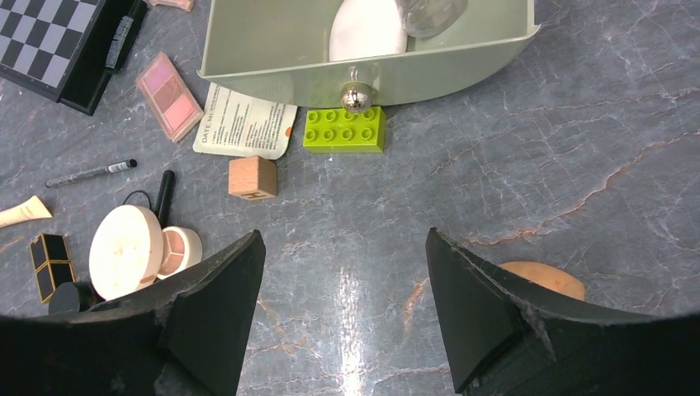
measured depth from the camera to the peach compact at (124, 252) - 327 millimeters
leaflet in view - Y
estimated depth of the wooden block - 292 millimeters
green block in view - Y
